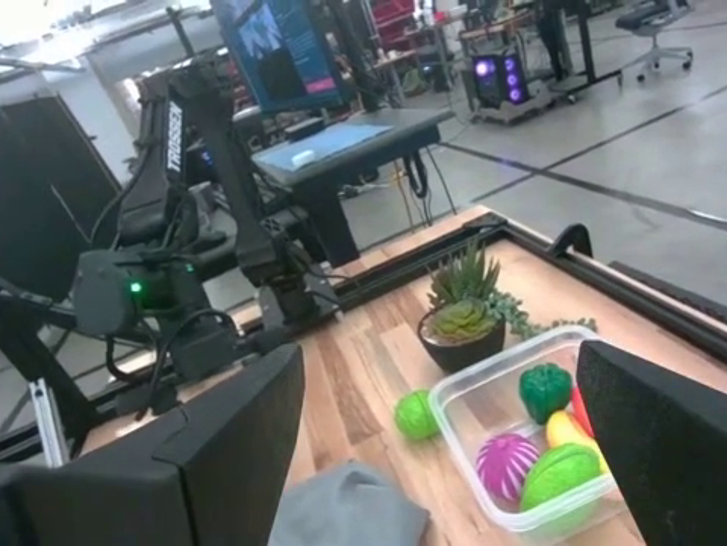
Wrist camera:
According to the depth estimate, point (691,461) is 0.068 metres from the camera.
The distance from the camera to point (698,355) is 0.463 metres.
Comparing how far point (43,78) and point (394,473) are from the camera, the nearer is point (394,473).
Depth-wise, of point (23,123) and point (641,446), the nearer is point (641,446).
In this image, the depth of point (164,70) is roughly 0.595 metres.
